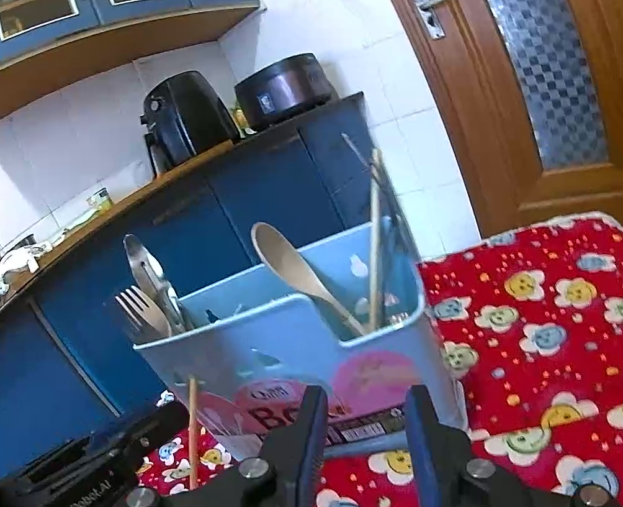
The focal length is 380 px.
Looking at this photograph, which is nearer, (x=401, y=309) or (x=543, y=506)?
(x=543, y=506)

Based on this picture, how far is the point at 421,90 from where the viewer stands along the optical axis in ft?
4.044

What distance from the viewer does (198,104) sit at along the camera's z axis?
1.041 metres

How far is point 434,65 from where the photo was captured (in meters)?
1.134

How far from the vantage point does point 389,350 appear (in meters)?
0.192

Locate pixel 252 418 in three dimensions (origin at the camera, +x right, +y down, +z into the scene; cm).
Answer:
(-4.1, 10.6, 23.1)

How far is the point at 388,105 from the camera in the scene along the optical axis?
1.332 meters

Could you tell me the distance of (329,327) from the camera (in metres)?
0.191

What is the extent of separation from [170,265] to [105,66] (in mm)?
908

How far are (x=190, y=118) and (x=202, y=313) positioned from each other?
35.03 inches

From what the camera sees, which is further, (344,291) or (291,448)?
(344,291)

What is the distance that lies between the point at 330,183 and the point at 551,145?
757mm

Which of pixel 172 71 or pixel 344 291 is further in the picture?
pixel 172 71

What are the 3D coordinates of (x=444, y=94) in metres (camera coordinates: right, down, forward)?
(0.433, -0.558, 1.169)

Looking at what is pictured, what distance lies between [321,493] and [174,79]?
1.104 meters

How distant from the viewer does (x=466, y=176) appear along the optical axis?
4.196ft

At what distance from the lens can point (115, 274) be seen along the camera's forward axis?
0.652 metres
